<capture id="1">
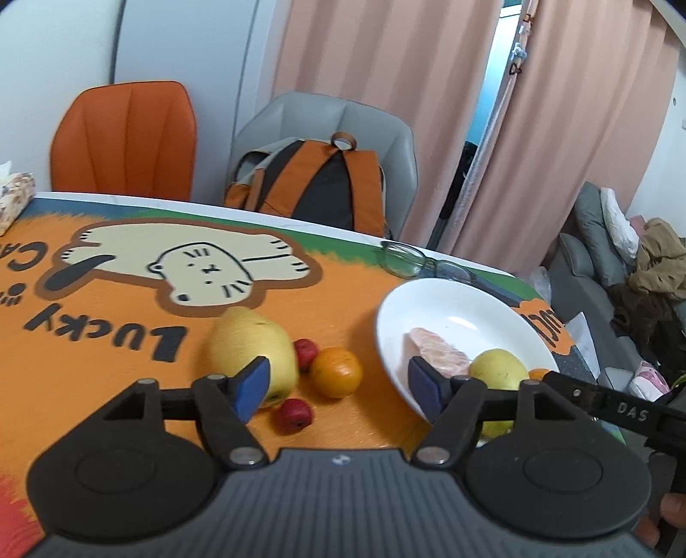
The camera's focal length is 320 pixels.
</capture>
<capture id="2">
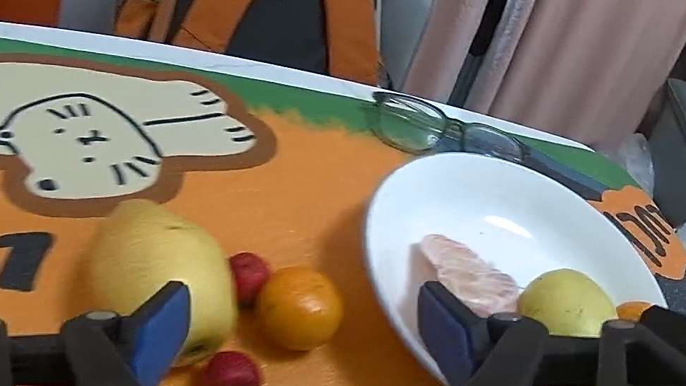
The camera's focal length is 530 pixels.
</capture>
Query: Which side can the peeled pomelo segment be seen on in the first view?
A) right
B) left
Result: A)
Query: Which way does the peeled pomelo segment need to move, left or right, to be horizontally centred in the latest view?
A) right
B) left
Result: B)
